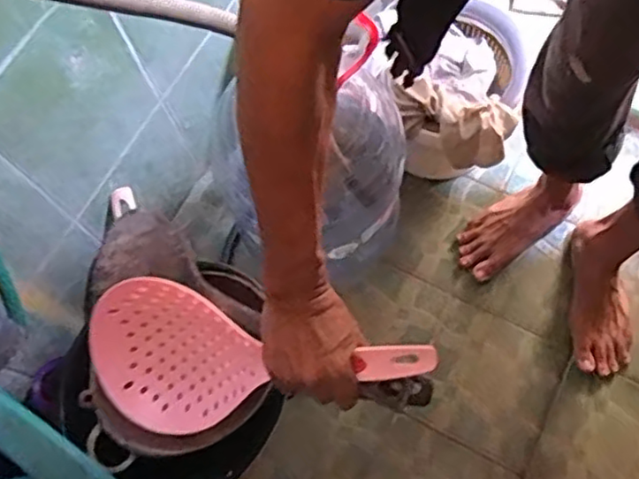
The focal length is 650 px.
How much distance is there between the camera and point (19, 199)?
71.9 centimetres

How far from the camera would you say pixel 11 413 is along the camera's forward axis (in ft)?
1.879

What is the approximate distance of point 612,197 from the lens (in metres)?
1.071

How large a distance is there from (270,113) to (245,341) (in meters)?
0.256

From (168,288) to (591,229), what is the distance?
0.616 meters

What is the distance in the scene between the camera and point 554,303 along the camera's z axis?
3.125ft

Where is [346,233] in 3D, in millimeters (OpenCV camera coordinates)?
(34, -7, 787)

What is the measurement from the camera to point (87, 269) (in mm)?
878

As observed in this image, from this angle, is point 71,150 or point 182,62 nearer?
point 71,150

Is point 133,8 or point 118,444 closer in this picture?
point 133,8

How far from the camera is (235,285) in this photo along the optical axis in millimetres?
702

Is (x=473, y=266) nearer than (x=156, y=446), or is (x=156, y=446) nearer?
(x=156, y=446)

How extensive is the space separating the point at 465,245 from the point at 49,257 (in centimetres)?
57.8

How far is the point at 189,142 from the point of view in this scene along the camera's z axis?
0.973 m

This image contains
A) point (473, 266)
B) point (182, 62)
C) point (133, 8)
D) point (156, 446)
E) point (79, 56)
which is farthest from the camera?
point (473, 266)

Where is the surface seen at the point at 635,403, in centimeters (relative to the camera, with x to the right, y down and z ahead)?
(44.4, 23.0, 88.8)

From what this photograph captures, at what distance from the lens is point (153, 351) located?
2.262 ft

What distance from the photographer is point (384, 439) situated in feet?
2.987

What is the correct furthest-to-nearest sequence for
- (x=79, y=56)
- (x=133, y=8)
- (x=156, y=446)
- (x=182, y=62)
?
1. (x=182, y=62)
2. (x=79, y=56)
3. (x=156, y=446)
4. (x=133, y=8)

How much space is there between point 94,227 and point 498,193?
1.980 feet

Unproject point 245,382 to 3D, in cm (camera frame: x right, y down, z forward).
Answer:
(-6.9, 13.4, 61.5)

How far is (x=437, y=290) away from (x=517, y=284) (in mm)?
122

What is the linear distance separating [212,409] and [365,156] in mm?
308
